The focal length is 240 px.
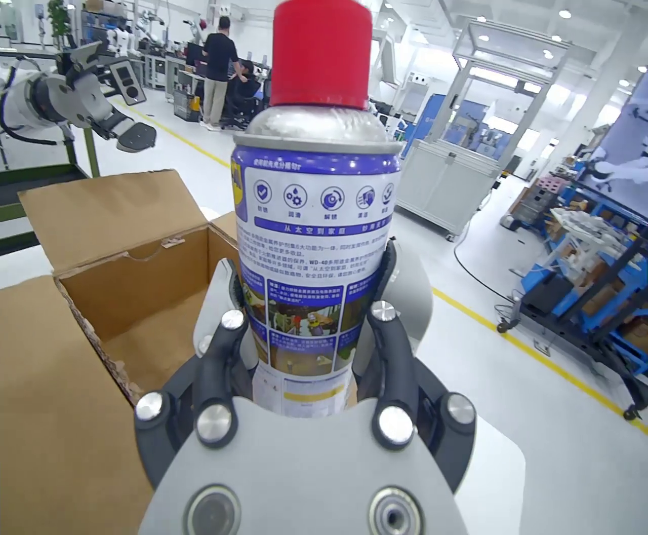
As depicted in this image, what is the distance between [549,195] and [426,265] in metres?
3.380

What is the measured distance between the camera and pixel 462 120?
2614 mm

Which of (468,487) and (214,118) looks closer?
(468,487)

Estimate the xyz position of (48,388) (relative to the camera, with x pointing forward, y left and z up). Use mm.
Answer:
(192, 229, -110)

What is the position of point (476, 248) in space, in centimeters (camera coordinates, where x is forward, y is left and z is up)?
(279.9, -194.5, 14.8)

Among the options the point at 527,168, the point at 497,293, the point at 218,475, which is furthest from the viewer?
the point at 527,168

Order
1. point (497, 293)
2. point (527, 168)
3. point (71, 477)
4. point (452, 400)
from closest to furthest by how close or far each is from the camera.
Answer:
1. point (452, 400)
2. point (71, 477)
3. point (497, 293)
4. point (527, 168)

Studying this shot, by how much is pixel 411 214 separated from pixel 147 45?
5279mm

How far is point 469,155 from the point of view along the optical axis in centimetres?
239.5

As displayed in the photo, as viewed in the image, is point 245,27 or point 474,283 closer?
point 474,283

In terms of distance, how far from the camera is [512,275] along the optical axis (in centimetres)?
247.2

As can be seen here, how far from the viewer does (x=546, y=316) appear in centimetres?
166.0

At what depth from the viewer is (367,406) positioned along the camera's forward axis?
62mm

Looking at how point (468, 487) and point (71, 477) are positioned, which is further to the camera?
point (468, 487)

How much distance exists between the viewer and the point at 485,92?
2583 millimetres

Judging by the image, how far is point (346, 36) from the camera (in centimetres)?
6.5

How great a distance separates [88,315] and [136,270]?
91mm

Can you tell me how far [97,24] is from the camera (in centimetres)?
351.9

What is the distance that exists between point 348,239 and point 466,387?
155.5 cm

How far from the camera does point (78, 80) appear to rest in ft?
0.903

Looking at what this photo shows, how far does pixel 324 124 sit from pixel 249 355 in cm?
8.2

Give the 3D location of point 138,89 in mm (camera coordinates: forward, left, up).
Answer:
(376, 285, 282)

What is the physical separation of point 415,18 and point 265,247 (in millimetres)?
6743
